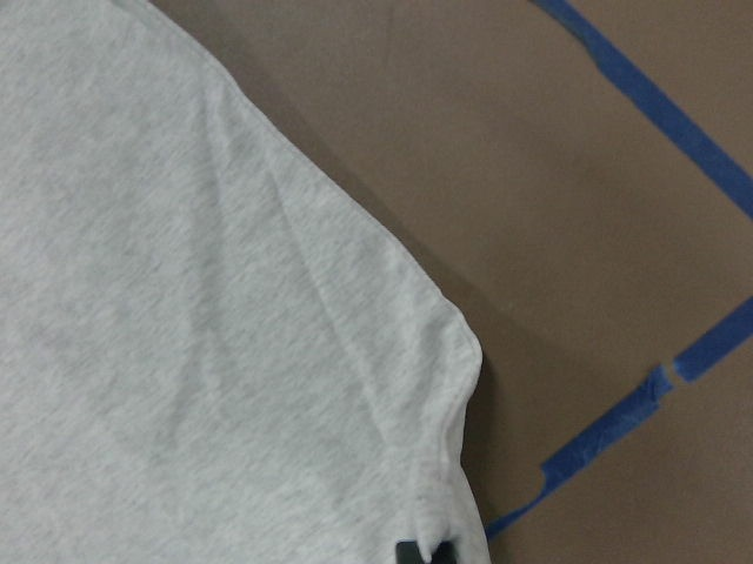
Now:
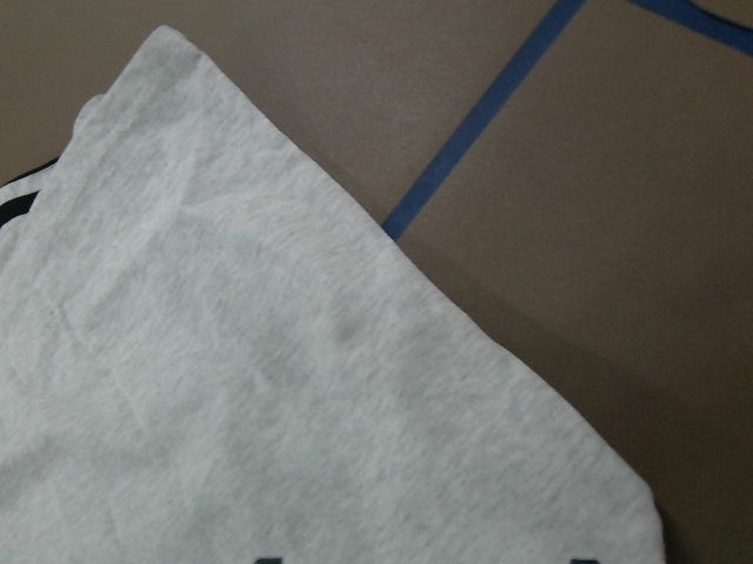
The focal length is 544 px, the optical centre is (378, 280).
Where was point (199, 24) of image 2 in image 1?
out of view
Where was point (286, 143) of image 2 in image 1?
out of view
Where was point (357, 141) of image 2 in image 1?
out of view
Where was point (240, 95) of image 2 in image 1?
out of view
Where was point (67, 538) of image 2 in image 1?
out of view
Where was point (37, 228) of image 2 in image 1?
out of view
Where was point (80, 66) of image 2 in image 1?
out of view
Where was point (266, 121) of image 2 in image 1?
out of view
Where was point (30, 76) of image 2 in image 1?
out of view
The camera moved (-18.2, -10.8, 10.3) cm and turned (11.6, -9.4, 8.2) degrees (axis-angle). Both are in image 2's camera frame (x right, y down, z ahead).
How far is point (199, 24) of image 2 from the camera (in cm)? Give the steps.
Same point in image 1: out of view, so can't triangulate
Estimated depth ≈ 29.7 cm
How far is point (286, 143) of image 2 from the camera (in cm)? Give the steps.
Same point in image 1: out of view, so can't triangulate
Estimated depth ≈ 24.5 cm
